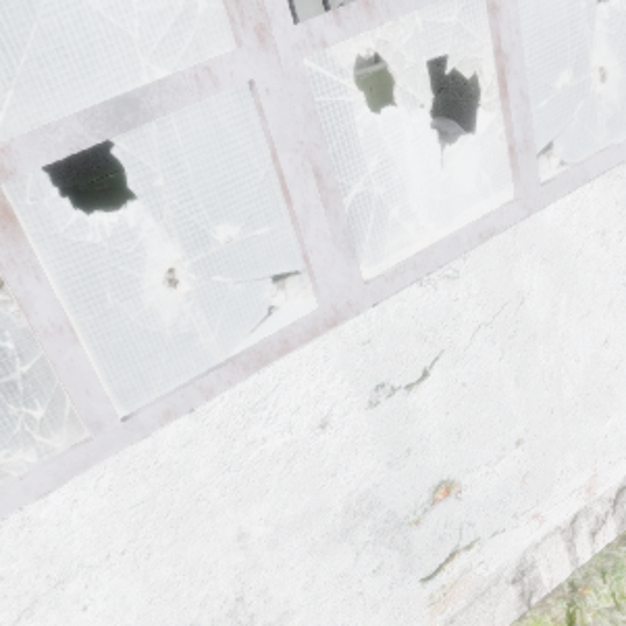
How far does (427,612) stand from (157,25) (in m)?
20.5

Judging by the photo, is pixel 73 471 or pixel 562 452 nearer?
pixel 73 471

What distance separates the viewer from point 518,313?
4.15 m

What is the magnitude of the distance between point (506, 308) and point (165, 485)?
2.26 meters

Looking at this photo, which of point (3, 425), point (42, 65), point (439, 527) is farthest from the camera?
point (42, 65)

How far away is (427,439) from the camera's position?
153 inches

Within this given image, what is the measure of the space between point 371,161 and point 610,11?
13.7 ft

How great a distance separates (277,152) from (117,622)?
2.31m

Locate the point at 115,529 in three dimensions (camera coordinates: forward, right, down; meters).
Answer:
(2.87, -0.91, 0.99)

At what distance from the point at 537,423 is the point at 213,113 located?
1978 centimetres

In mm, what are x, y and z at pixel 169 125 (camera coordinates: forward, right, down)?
(21651, -4487, -5471)

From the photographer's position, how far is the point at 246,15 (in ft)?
9.95

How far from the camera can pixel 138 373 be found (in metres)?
11.7

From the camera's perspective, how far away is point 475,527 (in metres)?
4.23

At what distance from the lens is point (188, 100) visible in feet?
9.60

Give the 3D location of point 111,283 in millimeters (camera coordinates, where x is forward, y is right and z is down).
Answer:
(15777, -4787, -598)

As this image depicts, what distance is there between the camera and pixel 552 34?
1272 centimetres

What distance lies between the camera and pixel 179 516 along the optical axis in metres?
3.04

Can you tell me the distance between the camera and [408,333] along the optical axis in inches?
146

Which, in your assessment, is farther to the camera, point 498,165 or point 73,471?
point 498,165

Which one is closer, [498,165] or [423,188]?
[423,188]

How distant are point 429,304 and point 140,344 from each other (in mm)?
10324

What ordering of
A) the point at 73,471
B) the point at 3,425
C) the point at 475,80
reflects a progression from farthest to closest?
1. the point at 475,80
2. the point at 3,425
3. the point at 73,471
